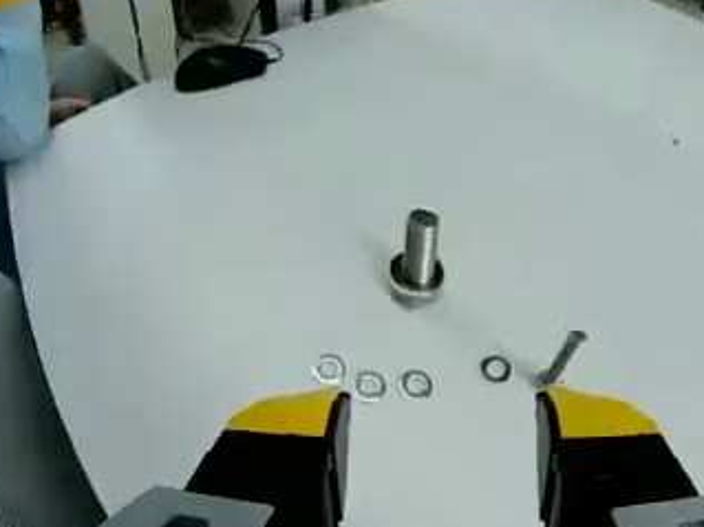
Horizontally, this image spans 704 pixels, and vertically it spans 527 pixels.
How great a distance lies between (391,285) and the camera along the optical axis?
1.018 feet

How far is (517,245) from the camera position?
32.6 cm

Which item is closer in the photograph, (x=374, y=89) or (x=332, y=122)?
(x=332, y=122)

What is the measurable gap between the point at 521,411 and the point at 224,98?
420mm

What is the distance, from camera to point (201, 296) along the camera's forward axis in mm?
309

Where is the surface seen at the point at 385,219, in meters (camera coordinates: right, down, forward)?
(0.025, -0.033, 0.349)

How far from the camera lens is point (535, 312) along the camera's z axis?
0.290m

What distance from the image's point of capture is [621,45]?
568 millimetres

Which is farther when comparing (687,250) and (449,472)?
(687,250)

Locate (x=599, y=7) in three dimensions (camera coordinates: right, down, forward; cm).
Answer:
(45.1, -46.8, 67.6)

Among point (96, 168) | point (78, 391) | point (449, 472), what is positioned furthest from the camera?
point (96, 168)

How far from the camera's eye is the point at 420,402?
0.843ft

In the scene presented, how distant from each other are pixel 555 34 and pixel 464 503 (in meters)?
0.638

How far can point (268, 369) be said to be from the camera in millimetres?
275

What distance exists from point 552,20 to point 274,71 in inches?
17.92

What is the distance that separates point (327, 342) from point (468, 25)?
0.525m

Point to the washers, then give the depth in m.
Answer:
[371,382], 0.267 m

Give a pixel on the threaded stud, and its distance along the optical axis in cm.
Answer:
[418,256], 27.2 cm

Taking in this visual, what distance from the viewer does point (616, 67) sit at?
1.685ft
